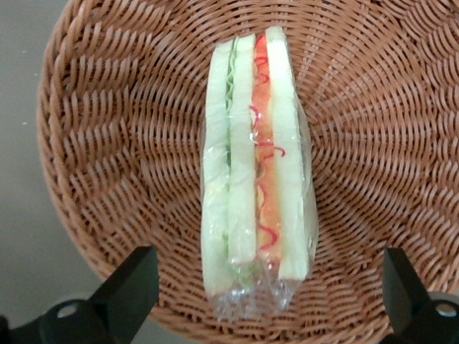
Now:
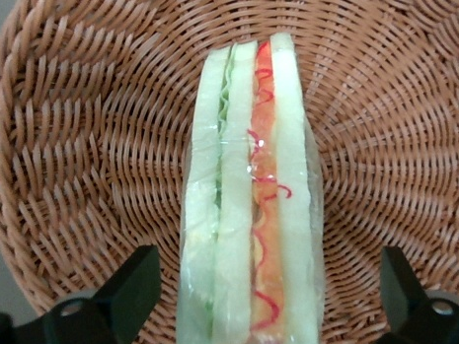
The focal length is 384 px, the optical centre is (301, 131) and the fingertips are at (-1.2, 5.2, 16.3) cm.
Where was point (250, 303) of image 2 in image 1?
[255, 231]
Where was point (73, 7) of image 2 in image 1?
[105, 14]
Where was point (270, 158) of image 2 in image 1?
[268, 126]
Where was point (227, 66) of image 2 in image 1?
[231, 56]
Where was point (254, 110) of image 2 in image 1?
[254, 90]
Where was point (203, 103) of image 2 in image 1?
[213, 87]
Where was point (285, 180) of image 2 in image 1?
[280, 143]
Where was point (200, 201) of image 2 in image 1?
[215, 161]
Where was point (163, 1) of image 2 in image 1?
[175, 4]
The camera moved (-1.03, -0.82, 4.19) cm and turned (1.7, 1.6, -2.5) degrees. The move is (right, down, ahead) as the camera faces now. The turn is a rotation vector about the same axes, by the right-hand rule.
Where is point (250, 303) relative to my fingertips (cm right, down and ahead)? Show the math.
In image 1: (255, 231)
Lens distortion: small
Without the rotation = (255, 231) rotated by (-1.7, -1.6, 2.5) degrees = (239, 241)
Shift in y = 241 - 303 = -62 px
Pixels from centre = 241 - 131 = 110 px
Depth = (focal length * move down - pixels from centre * move ahead) / shift = (384 * (-0.82) - 110 * 4.19) / (-62) = (-314.88 - 460.9) / (-62) = -775.78 / (-62) = 12.5 cm
Right of the camera = (x - centre x) * depth / focal length = (250 - 301) * 12.5 / 384 = -1.7 cm
Down from the camera = (y - centre y) * depth / focal length = (303 - 131) * 12.5 / 384 = 5.6 cm
Offset = (right, down, depth) - fingertips = (-1.7, 5.6, 12.5) - (-1.2, 5.2, 16.3) = (-0.5, 0.4, -3.8) cm
Is that point where the fingertips would close? maybe
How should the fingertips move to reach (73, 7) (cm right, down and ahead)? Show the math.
In image 1: (105, 14)
Lens distortion: small
Without the rotation = (105, 14) rotated by (-1.7, -1.6, 2.5) degrees = (98, 16)
Shift in x = 98 - 73 = 25 px
Pixels from centre = 98 - 301 = -203 px
Depth = (focal length * move right - pixels from centre * move ahead) / shift = (384 * (-1.03) - (-203) * 4.19) / 25 = (-395.52 - (-850.57)) / 25 = 455.05 / 25 = 18.2 cm
Right of the camera = (x - centre x) * depth / focal length = (73 - 301) * 18.2 / 384 = -10.8 cm
Down from the camera = (y - centre y) * depth / focal length = (7 - 131) * 18.2 / 384 = -5.9 cm
Offset = (right, down, depth) - fingertips = (-10.8, -5.9, 18.2) - (-1.2, 5.2, 16.3) = (-9.6, -11.1, 1.9) cm
Is that point where the fingertips would close? no
